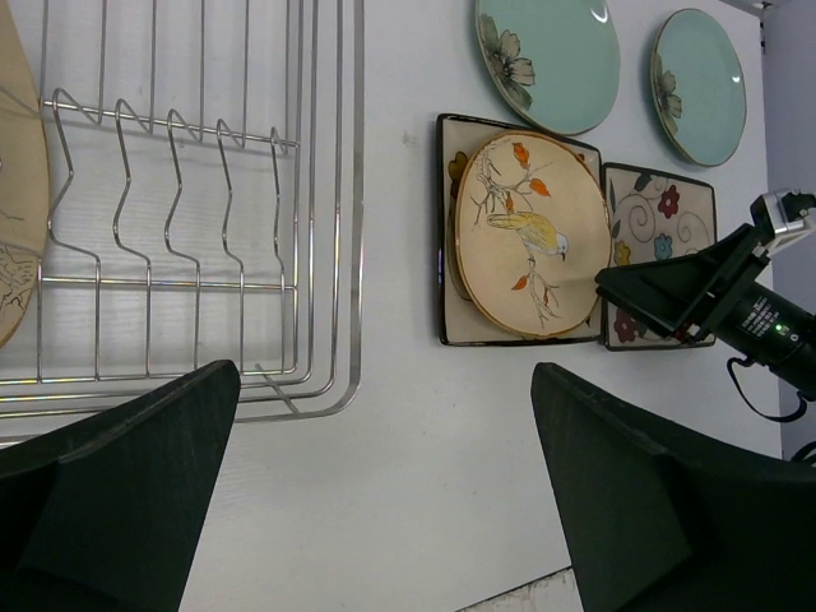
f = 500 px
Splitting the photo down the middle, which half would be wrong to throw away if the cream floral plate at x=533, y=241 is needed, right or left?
Right
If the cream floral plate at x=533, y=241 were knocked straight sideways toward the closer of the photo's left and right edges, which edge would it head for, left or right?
Right
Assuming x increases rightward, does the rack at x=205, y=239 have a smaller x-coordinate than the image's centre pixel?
Yes
